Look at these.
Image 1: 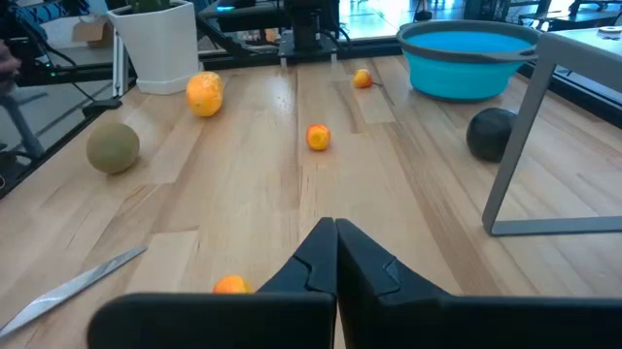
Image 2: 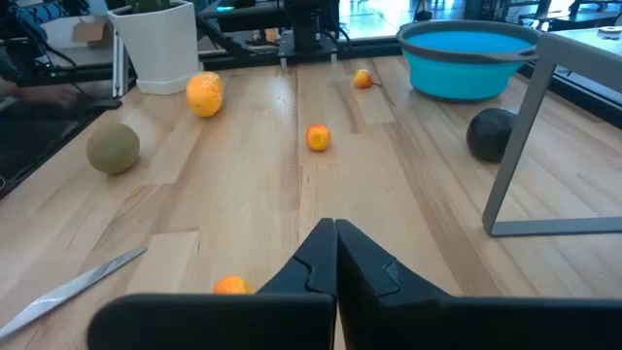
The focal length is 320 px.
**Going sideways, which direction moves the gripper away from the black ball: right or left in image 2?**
left

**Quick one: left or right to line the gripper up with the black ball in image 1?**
right

